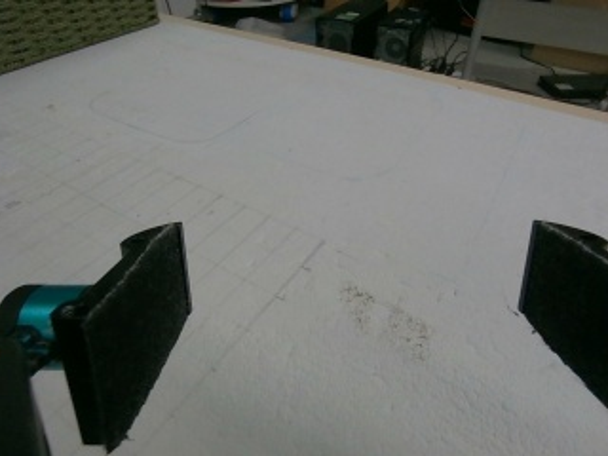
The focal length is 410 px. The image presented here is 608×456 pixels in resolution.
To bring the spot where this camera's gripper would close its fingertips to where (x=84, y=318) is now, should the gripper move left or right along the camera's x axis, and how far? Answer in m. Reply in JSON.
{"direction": "left", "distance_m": 0.043}

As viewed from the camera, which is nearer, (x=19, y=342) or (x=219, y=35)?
(x=19, y=342)

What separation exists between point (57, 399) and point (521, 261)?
0.23 metres

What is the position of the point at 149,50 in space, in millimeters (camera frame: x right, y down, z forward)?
(-179, -206, 478)

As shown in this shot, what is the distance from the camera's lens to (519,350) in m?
0.18

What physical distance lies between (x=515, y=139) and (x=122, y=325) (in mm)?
335

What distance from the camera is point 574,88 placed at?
1.84m

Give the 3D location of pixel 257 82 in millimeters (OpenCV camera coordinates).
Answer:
(-46, -143, 407)

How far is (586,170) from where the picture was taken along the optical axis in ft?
0.96

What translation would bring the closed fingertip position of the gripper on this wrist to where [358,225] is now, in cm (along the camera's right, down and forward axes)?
(2.2, -0.8, 13.6)

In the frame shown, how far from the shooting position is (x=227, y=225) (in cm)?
24.8

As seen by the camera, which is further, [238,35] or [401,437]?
[238,35]

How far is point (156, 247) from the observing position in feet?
0.28

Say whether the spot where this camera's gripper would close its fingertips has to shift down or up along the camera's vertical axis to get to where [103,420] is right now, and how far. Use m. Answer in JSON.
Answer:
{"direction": "down", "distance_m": 0.024}

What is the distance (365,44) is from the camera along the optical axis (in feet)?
5.50

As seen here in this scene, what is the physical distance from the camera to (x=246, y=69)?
43.3 centimetres

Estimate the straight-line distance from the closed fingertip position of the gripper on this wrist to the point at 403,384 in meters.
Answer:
0.09

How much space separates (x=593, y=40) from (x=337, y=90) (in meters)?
1.66

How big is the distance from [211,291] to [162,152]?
14.5cm

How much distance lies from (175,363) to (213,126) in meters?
0.21

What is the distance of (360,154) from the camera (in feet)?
1.01

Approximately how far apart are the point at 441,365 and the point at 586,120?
0.973ft

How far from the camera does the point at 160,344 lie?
0.09 m

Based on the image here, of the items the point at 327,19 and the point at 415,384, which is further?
the point at 327,19

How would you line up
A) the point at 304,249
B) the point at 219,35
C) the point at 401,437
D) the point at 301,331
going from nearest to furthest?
the point at 401,437 < the point at 301,331 < the point at 304,249 < the point at 219,35

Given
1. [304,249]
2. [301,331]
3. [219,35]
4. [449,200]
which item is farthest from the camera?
[219,35]

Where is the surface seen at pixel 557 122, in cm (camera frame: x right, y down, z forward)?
(21.8, -9.1, 34.9)
